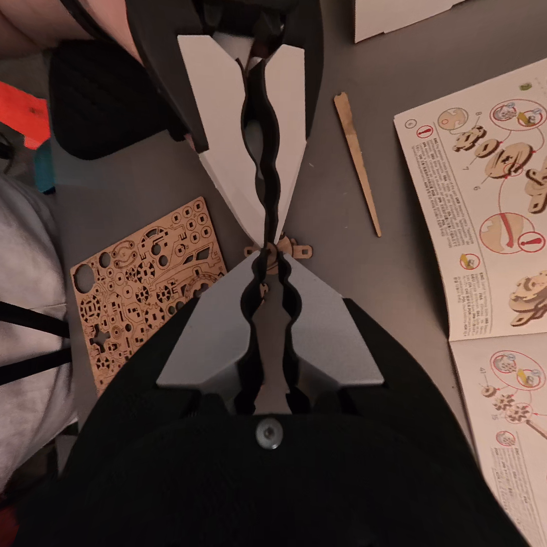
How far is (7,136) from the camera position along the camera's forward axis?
1.38 metres

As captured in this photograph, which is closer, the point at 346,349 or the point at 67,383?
the point at 346,349

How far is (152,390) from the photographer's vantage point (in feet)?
0.20

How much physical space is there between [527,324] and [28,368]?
1.238ft

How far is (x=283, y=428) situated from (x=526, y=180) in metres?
0.17

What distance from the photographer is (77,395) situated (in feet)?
0.80

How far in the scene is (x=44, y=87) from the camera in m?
1.29

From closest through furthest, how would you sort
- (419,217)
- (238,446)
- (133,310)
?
1. (238,446)
2. (419,217)
3. (133,310)

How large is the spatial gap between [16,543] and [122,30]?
0.20 metres

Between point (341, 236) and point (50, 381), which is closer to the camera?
point (341, 236)

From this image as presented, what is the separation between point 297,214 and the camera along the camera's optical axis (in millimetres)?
172

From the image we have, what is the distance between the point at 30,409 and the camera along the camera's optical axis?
0.690 feet

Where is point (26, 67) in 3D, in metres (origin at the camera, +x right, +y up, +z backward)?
(-1.464, 1.225, -1.362)

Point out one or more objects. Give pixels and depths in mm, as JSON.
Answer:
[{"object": "open instruction booklet", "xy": [479, 224], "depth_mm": 125}, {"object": "tapered wooden stick", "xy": [356, 161], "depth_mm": 156}, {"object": "laser-cut parts sheet", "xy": [142, 293], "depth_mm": 215}]

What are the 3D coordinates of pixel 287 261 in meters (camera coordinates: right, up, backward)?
(0.008, 0.007, -0.121)

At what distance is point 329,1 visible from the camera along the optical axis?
16.6 cm

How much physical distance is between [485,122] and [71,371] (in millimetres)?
418

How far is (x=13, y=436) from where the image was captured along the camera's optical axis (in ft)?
0.64
